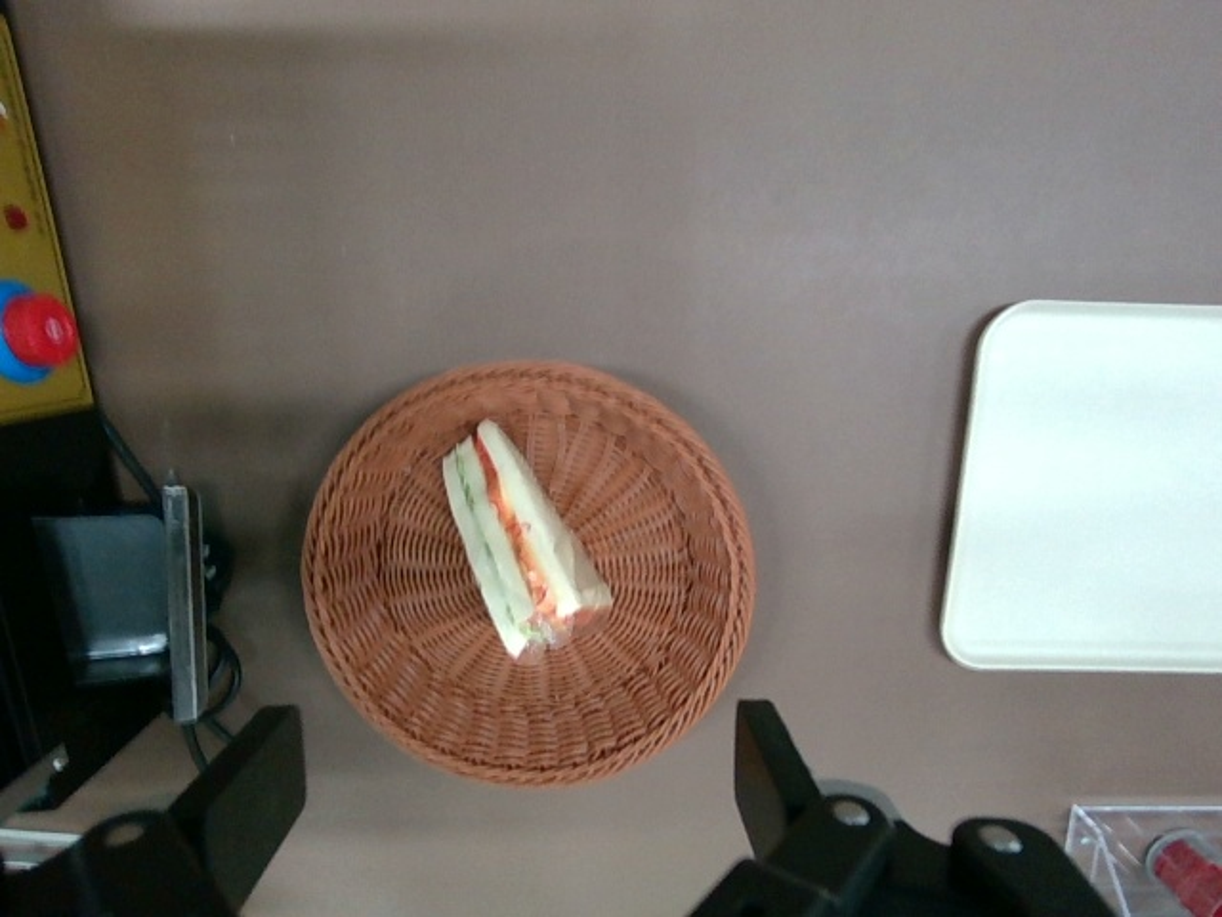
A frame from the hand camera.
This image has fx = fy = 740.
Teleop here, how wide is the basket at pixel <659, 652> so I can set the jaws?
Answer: about 29.3 centimeters
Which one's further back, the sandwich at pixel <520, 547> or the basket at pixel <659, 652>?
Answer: the basket
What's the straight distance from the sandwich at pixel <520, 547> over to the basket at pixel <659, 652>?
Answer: about 16.4 centimeters
